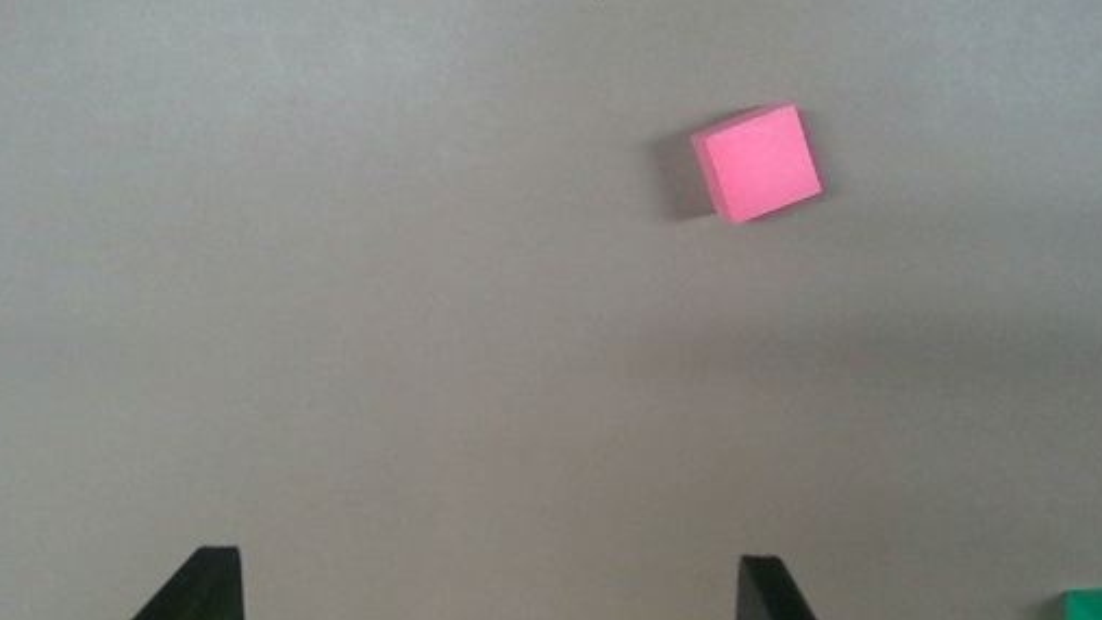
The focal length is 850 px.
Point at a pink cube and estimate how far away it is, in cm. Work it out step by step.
Pixel: (757, 159)
Opposite edges: (708, 180), (808, 144)
Span in pixels = sqrt((808 - 708)^2 + (180 - 144)^2) = 106 px
True span: about 6.6 cm
Depth = focal length * true span / span in pixels = 850 * 6.6 / 106 = 52.9 cm
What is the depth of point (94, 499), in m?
0.66
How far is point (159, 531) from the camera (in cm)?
66.2
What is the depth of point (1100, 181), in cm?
58.6
